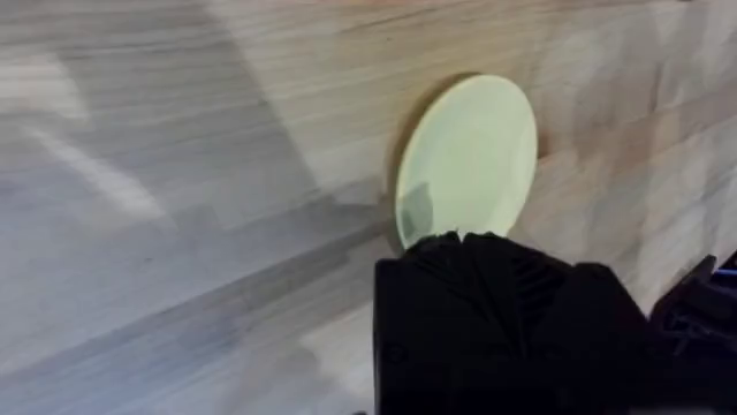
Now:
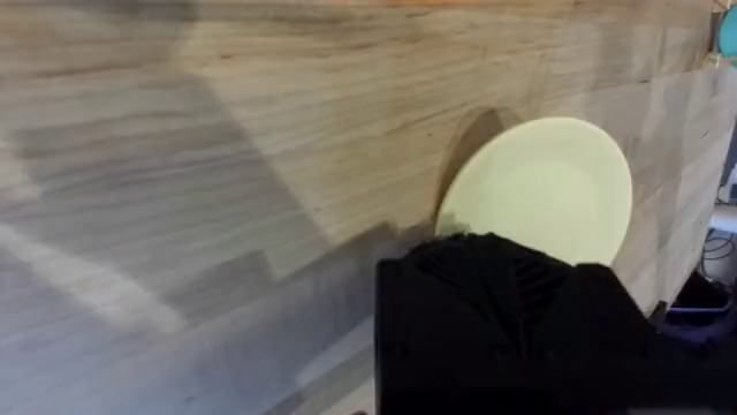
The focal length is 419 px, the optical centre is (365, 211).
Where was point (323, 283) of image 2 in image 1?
[275, 175]
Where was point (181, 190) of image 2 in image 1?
[121, 70]
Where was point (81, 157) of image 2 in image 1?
[23, 29]
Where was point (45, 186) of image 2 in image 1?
out of view
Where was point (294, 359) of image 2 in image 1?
[249, 241]
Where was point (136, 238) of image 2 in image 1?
[82, 108]
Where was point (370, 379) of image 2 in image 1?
[332, 274]
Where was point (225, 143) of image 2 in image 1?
[161, 29]
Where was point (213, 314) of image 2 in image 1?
[163, 187]
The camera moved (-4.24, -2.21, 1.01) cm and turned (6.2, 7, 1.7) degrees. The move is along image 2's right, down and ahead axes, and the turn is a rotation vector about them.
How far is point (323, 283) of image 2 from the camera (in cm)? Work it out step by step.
Same point in image 1: (275, 175)
Lens distortion: small
With the camera's turn undone = (275, 175) rotated by (-6.2, -7, -1.7) degrees = (220, 224)
Disparity in x = 220 - 323 = -103 px
Pixels from centre = 220 - 365 = -145 px
Depth = (focal length × move right - pixels from centre × move ahead) / disparity = (419 × (-4.24) - (-145) × 1.01) / (-103) = (-1776.56 - (-146.45)) / (-103) = -1630.11 / (-103) = 15.8 cm
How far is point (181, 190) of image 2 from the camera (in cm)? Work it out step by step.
Same point in image 1: (121, 70)
Lens distortion: small
With the camera's turn undone = (121, 70) rotated by (-6.2, -7, -1.7) degrees = (52, 118)
Disparity in x = 52 - 181 = -129 px
Pixels from centre = 52 - 365 = -313 px
Depth = (focal length × move right - pixels from centre × move ahead) / disparity = (419 × (-4.24) - (-313) × 1.01) / (-129) = (-1776.56 - (-316.13)) / (-129) = -1460.43 / (-129) = 11.3 cm
